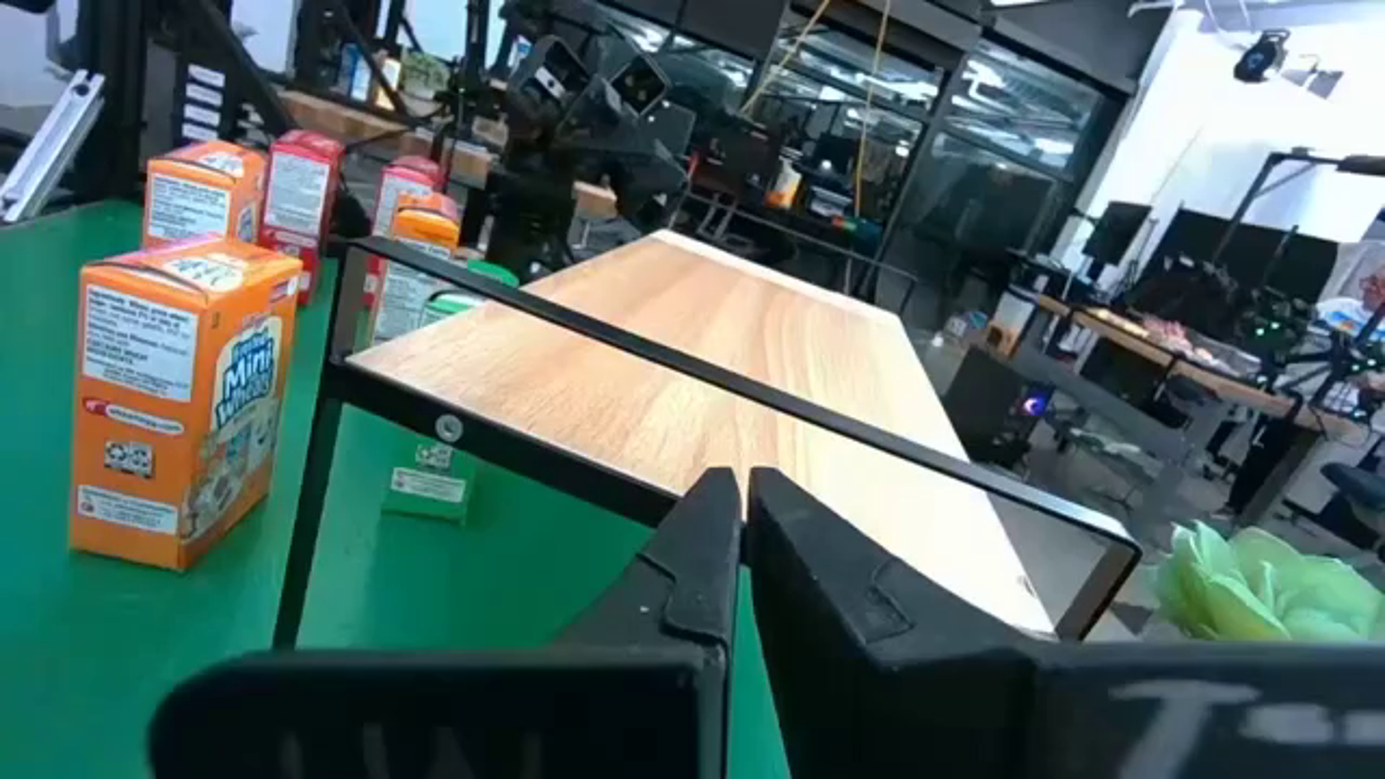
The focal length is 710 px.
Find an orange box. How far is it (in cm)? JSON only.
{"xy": [189, 304], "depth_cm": 24.3}
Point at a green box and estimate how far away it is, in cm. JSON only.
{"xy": [436, 500], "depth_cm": 35.5}
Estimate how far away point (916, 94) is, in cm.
336.5
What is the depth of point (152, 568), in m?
0.264
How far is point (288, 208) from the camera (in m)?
0.526
